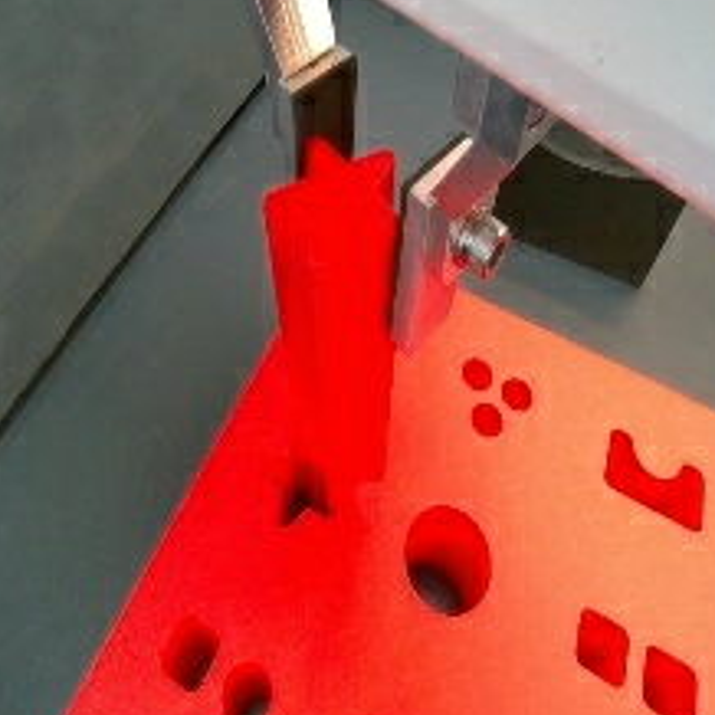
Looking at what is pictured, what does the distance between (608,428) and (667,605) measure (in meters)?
0.063

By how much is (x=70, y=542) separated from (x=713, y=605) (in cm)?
29.3

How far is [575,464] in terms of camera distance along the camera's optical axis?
23.7 cm

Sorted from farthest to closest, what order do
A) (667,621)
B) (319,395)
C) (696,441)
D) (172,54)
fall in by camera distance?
(172,54), (696,441), (667,621), (319,395)

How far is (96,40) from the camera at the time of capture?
0.342m

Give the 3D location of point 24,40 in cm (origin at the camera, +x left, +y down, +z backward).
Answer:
(20.7, -14.8, -30.8)

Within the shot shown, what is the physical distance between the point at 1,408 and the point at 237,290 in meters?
0.148

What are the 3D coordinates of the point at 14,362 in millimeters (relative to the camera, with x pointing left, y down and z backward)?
(199, 2, -286)

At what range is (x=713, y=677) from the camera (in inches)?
7.75

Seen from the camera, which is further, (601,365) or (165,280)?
(165,280)

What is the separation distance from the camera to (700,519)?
22.9cm

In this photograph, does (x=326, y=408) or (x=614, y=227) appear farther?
(x=614, y=227)

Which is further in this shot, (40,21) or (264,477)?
(40,21)

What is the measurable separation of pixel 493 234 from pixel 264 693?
0.173 metres

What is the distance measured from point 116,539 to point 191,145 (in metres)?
0.235

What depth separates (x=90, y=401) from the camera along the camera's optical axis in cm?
29.4

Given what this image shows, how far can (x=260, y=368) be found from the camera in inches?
9.88

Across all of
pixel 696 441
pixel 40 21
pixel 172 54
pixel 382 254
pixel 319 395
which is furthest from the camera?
pixel 172 54

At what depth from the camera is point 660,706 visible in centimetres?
20.4

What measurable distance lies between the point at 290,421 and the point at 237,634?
0.075 meters

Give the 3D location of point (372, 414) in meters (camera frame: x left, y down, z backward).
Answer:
(-0.005, 0.014, -0.165)

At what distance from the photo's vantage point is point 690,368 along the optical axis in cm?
33.4

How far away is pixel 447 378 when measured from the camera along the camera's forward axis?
25.5 centimetres
